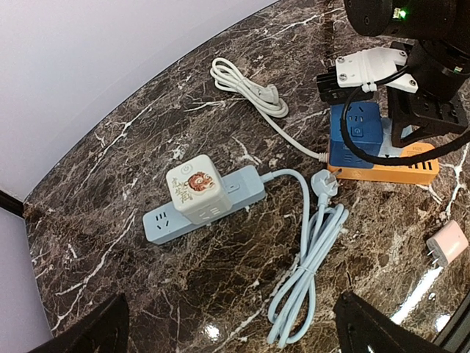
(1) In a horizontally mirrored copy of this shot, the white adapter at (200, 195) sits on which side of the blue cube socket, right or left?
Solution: Right
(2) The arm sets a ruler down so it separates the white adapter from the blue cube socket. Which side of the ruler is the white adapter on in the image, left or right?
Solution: Left
